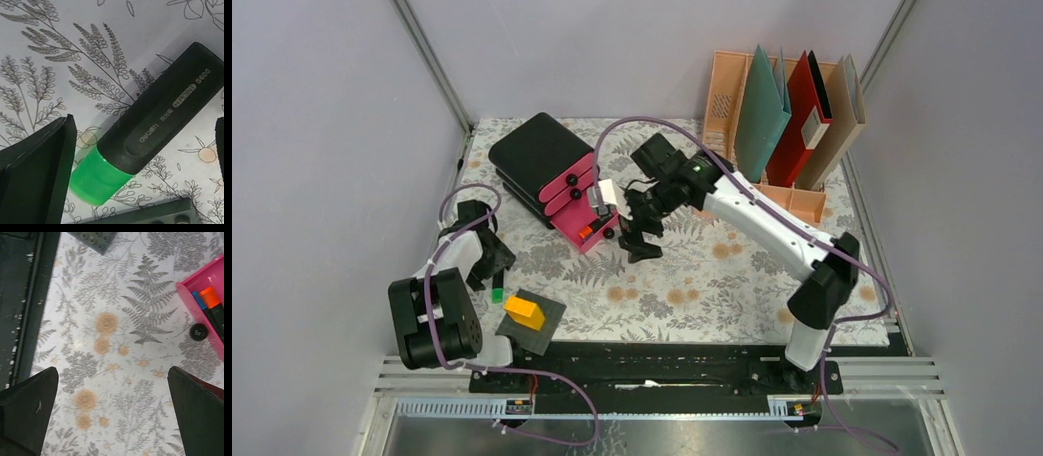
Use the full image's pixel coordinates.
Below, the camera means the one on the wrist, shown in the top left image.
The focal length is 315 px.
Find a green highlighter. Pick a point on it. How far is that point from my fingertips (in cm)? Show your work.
Where the fingertips would meet: at (143, 120), depth ≈ 14.9 cm
Green highlighter: at (166, 106), depth ≈ 14.4 cm
Ahead = object depth − fingertip depth = 14.4 − 14.9 = -0.5 cm
Right of the fingertips ≈ 1.1 cm
Down from the fingertips ≈ -0.7 cm
Total distance = √(ahead² + right² + down²) = √((-0.5)² + 1.1² + (-0.7)²) = 1.4 cm
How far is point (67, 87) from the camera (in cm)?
15.8
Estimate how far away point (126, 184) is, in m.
0.187
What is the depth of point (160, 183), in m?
0.185
